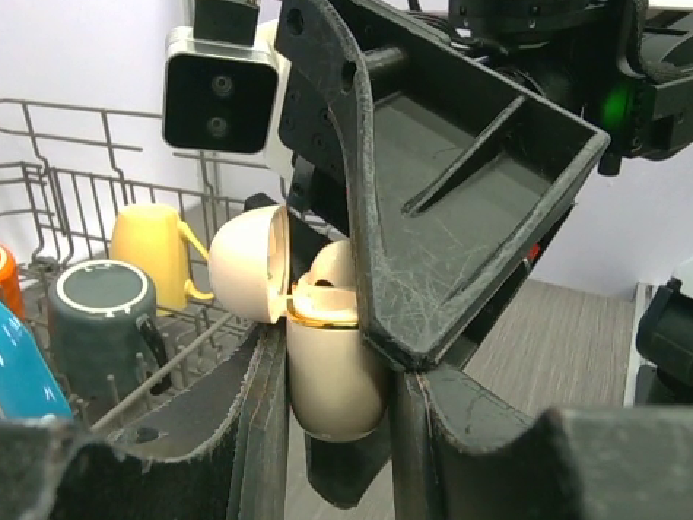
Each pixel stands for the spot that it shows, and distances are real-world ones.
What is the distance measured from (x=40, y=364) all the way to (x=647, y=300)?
699 millimetres

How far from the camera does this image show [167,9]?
860mm

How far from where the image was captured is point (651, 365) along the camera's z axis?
0.596 m

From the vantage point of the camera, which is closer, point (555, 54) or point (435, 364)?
point (435, 364)

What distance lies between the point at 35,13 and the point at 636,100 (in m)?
0.707

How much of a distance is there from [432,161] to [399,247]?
0.114 feet

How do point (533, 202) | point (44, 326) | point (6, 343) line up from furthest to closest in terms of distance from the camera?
point (44, 326)
point (6, 343)
point (533, 202)

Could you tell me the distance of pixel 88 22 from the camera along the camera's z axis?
29.55 inches

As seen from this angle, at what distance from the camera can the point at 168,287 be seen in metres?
0.577

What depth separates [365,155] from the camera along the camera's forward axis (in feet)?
0.417

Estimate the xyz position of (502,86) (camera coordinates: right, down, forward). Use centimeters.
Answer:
(4.0, -4.4, 14.5)

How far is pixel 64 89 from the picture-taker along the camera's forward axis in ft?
2.436

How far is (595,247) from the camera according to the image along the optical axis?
774mm

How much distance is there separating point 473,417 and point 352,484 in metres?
0.069

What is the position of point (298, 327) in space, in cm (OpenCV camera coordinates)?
(-0.9, 1.3, 11.2)

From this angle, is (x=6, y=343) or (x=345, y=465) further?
(x=6, y=343)

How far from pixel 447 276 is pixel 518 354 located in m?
0.547

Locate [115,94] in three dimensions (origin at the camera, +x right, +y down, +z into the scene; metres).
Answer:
(-0.328, -0.236, 0.816)

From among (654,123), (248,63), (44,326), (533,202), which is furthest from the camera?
(44,326)

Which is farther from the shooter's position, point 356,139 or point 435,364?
point 356,139

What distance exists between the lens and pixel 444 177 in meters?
0.129

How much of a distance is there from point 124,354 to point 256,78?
31.6 centimetres

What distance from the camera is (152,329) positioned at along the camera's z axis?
0.464 meters
